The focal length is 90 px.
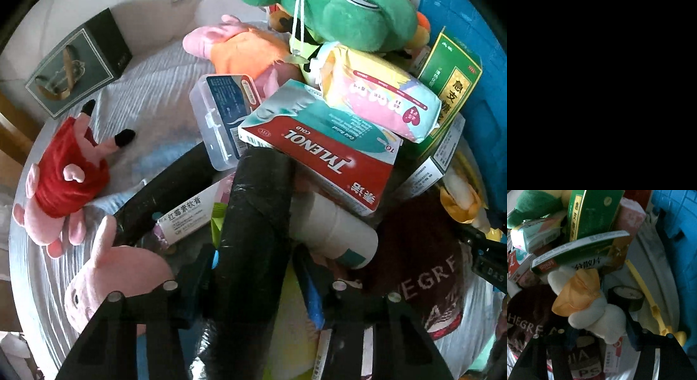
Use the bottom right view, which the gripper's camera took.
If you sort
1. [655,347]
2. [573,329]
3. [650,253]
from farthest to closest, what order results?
[650,253] → [573,329] → [655,347]

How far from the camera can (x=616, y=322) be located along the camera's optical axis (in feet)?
0.284

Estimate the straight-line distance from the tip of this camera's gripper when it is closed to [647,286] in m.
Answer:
0.102

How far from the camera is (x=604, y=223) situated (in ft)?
0.328

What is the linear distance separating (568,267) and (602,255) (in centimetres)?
4.8

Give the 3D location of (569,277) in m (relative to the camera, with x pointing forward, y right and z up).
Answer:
(0.098, -0.037, 0.008)

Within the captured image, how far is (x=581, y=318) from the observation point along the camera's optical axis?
81mm

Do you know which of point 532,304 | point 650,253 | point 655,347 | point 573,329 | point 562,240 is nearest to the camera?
point 655,347

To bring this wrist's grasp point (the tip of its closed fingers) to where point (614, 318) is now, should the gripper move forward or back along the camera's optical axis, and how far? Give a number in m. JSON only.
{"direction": "back", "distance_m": 0.039}

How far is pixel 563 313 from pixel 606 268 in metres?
0.101

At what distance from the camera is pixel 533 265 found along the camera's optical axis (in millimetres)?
87

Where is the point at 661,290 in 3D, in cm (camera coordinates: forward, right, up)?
(15.9, 12.5, -0.9)

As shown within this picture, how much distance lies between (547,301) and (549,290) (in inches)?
0.67

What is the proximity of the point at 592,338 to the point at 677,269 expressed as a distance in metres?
0.210

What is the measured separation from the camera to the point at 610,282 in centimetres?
16.5

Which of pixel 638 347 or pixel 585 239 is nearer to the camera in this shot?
pixel 638 347

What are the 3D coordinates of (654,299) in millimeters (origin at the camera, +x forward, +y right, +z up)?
(154, 103, -27)

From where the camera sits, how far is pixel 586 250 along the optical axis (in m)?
0.102

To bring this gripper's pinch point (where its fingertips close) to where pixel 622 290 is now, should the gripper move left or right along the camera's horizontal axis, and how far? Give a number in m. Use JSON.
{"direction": "right", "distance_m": 0.028}

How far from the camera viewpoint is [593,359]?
10.3 cm

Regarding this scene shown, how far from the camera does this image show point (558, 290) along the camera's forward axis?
0.089 metres

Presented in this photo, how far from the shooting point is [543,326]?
0.283 ft

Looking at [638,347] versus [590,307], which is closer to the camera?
[638,347]

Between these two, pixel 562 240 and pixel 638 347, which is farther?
pixel 562 240

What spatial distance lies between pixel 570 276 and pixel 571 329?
0.188ft

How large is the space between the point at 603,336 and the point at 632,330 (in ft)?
0.102

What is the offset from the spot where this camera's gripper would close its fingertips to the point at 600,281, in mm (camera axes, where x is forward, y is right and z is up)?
(34, -5, 50)
